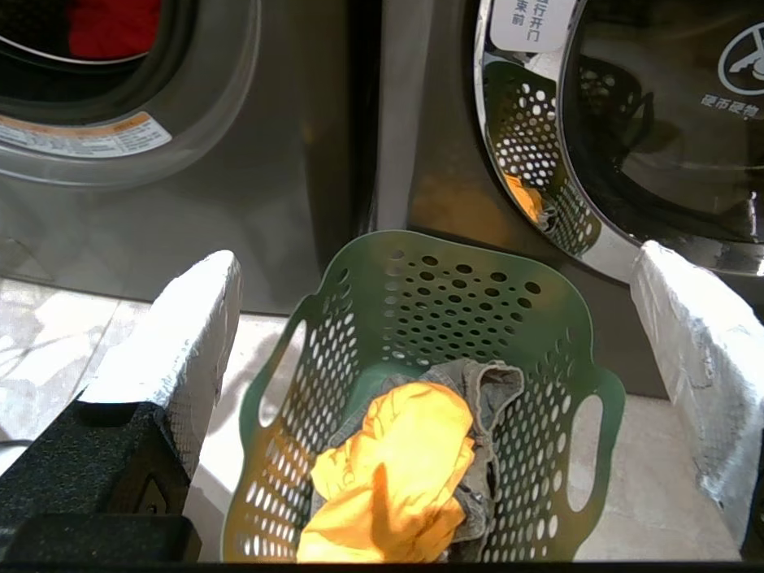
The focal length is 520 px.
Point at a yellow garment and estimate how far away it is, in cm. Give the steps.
Position in the image: (387, 478)
Endpoints: (316, 465), (456, 485)
Apparent span = √((456 − 316)² + (485 − 465)²) = 141 px
True span ≈ 17.5 cm
Depth = focal length × true span ÷ apparent span = 520 × 17.5 ÷ 141 = 64.5 cm
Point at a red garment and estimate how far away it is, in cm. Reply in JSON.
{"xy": [112, 13], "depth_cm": 74.4}
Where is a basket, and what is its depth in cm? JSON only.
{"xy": [423, 301], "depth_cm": 71.8}
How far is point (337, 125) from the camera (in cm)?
54.6
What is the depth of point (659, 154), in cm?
48.3
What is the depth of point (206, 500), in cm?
68.7
